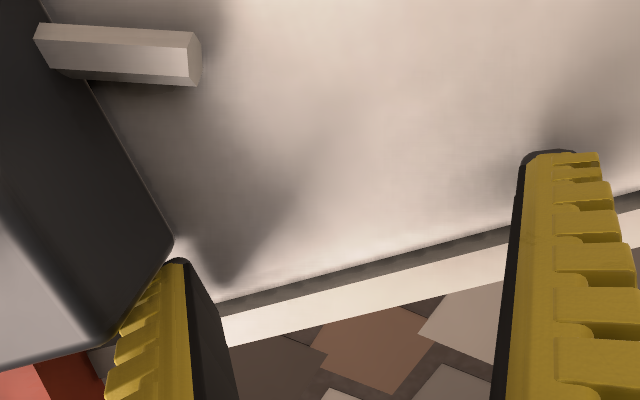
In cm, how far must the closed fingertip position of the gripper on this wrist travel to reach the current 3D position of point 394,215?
1.7

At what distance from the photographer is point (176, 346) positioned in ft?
0.322

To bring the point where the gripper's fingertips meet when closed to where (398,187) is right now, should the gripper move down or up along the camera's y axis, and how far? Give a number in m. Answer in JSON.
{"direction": "up", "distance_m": 0.019}

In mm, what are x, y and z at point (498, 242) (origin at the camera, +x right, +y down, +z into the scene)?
(62, 15, 147)

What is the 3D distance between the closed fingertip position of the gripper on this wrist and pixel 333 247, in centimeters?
1.2

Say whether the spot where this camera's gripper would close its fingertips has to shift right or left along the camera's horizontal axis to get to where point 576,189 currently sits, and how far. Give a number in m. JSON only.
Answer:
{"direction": "right", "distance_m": 0.047}

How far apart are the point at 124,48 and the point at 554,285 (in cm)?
11.1

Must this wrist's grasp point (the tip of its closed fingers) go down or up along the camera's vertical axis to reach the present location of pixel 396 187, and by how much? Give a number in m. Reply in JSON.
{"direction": "up", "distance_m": 0.019}

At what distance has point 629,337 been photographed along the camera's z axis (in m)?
0.064

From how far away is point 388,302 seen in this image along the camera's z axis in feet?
0.519

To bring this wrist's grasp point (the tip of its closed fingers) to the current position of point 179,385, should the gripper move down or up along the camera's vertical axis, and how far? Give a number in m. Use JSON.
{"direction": "down", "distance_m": 0.023}

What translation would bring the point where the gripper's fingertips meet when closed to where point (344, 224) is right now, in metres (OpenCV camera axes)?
(-0.003, -0.007, 0.006)

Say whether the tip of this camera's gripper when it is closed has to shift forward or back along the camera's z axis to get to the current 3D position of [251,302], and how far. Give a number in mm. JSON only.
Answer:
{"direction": "forward", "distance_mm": 28}

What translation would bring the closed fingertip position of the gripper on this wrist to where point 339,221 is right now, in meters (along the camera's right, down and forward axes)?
(-0.004, -0.008, 0.005)

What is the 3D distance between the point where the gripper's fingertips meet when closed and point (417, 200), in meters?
0.026

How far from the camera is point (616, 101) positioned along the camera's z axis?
0.123 meters

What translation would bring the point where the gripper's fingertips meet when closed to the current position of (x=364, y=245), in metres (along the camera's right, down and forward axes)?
(0.005, 0.001, 0.009)

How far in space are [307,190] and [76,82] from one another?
2.91 inches

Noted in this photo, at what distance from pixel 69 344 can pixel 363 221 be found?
0.091 metres

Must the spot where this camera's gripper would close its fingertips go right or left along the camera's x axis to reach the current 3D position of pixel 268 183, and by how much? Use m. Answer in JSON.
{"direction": "left", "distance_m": 0.028}
